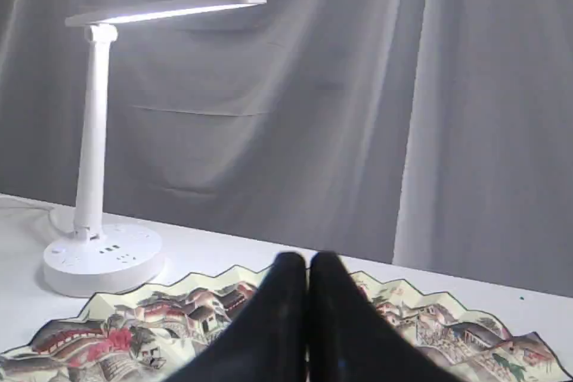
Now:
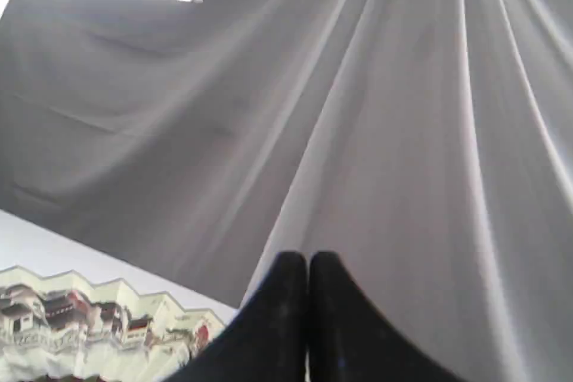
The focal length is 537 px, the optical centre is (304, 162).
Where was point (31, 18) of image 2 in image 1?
[135, 35]
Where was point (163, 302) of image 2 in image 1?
hidden
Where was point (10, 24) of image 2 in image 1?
[119, 46]
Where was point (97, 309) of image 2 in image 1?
hidden
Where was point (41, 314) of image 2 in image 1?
[221, 311]
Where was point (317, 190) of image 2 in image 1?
[439, 116]
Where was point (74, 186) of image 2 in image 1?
[216, 173]
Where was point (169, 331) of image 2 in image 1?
hidden
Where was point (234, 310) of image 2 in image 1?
[385, 265]
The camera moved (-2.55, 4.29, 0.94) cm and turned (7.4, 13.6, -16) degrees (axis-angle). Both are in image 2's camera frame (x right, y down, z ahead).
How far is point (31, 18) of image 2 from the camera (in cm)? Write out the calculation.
In image 1: (135, 35)
Lens distortion: small
With the camera's turn undone = (135, 35) rotated by (-7.4, -13.6, 16) degrees = (27, 34)
Disparity in y = 34 - 18 = 16 px
Pixels from centre = 34 - 162 = -128 px
Depth = (focal length × move down - pixels from centre × move ahead) / disparity = (537 × 4.29 - (-128) × 0.94) / 16 = (2303.73 - (-120.32)) / 16 = 2424.05 / 16 = 151.5 cm
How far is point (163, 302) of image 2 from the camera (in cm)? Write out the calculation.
In image 1: hidden, so can't triangulate
Depth ≈ 65.2 cm
